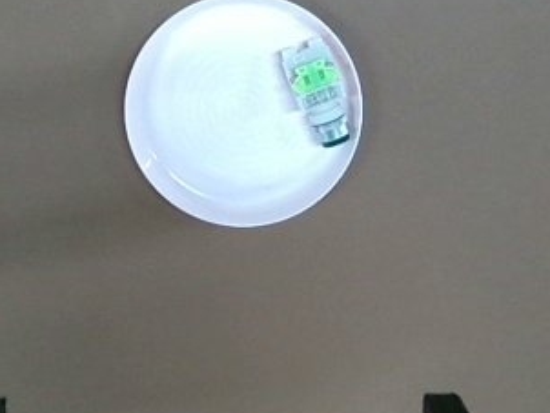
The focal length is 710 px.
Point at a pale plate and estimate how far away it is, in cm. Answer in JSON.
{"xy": [215, 126], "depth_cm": 56.3}
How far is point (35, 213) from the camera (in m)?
0.58
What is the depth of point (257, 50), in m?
0.55
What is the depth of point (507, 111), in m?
0.57
